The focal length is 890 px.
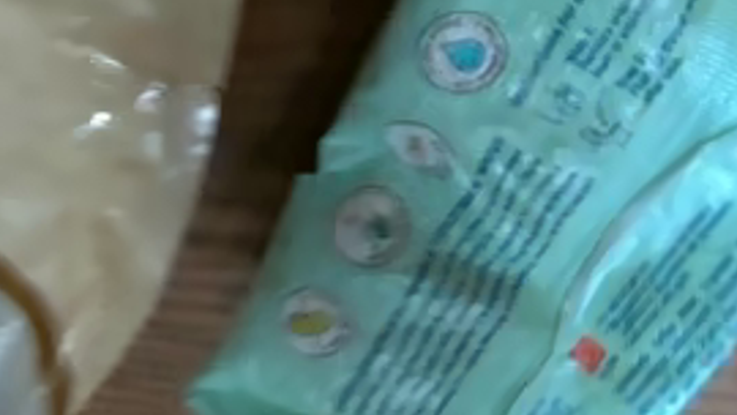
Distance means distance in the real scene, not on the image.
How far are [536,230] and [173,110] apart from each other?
0.060 m

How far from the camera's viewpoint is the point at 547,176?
5.31 inches

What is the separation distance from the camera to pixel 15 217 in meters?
0.150

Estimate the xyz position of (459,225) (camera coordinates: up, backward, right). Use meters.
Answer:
(-0.003, -0.140, 0.014)

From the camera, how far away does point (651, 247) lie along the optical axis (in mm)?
138

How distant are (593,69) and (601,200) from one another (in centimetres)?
2.2

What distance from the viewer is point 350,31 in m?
0.151

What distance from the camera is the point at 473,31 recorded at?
4.95 inches

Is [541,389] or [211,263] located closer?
[541,389]

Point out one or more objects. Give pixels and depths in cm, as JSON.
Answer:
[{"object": "mint-green packet", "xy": [626, 214], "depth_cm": 13.6}]

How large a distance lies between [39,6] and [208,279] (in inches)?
2.74

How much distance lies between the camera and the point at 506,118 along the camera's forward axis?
0.131 meters

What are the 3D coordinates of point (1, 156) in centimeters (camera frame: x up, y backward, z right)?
(0.8, -14.1, -5.9)

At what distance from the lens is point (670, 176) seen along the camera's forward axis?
0.131 meters

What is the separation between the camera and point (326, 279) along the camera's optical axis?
0.484 ft

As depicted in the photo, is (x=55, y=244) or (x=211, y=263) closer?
(x=55, y=244)

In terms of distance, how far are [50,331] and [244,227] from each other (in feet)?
0.132

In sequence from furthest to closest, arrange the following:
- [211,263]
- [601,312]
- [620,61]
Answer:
1. [211,263]
2. [601,312]
3. [620,61]
